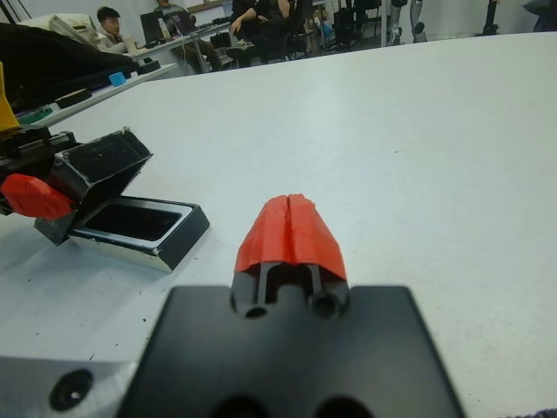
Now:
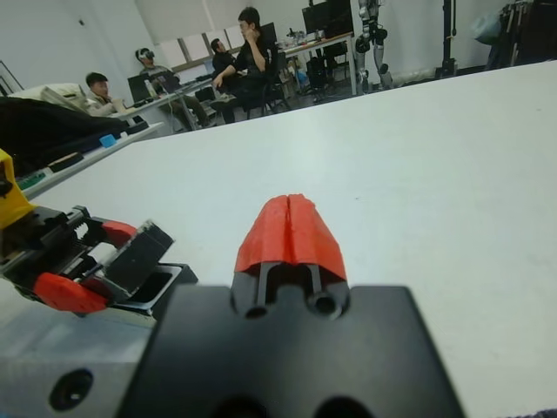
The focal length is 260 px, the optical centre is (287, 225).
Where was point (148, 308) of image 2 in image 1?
[154, 247]
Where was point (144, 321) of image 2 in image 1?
[150, 261]
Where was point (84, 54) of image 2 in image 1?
out of view
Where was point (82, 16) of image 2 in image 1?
out of view
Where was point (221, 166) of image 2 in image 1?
[238, 110]
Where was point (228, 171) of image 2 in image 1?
[245, 116]
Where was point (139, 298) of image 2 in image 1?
[143, 236]
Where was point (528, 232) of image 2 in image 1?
out of view
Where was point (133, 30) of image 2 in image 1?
out of view
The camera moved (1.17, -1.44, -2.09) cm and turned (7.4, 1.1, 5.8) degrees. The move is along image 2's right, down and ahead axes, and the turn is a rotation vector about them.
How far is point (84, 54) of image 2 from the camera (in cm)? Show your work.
In image 1: out of view, so can't triangulate
Depth by eye ≈ 253.8 cm
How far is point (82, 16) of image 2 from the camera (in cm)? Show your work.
In image 1: out of view, so can't triangulate
Depth by eye ≈ 250.1 cm
